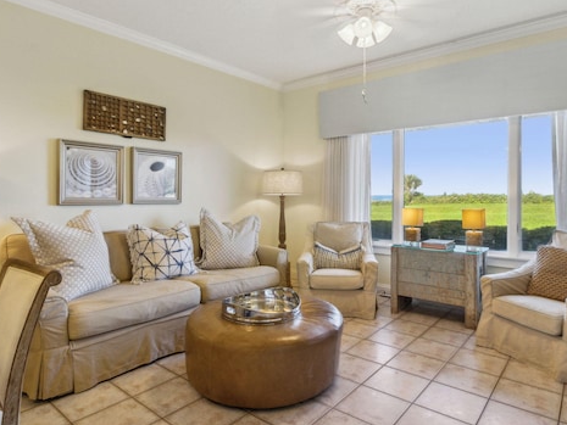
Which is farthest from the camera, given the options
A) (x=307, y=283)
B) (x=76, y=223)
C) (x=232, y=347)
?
(x=307, y=283)

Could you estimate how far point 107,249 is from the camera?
2.98m

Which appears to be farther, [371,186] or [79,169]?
[371,186]

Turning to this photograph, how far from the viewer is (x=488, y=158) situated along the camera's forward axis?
3662mm

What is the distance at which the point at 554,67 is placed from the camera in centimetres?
305

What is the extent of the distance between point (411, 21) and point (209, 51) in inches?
76.7

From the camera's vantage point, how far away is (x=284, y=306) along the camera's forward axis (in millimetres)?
2514

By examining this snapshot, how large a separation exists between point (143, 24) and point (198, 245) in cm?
202

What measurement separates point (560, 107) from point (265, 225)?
10.5 feet

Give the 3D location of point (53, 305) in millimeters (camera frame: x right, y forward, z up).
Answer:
(-1291, 2190, -517)

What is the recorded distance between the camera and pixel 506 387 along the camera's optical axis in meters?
2.27

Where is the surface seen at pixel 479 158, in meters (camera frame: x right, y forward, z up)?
(1.96, 3.72, 0.54)

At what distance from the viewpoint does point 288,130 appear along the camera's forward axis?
491 centimetres

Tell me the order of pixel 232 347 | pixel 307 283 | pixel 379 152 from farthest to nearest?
1. pixel 379 152
2. pixel 307 283
3. pixel 232 347

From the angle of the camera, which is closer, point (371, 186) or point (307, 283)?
point (307, 283)

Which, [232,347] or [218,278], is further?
[218,278]

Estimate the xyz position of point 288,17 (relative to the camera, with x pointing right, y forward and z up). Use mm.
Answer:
(41, 3035, 1584)

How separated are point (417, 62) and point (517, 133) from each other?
119 cm

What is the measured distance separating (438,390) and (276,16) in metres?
2.91

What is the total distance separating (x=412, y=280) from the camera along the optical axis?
3.62 metres

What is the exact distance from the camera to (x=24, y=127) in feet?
9.31

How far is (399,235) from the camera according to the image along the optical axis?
13.7 feet

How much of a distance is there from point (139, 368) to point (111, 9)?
268 cm
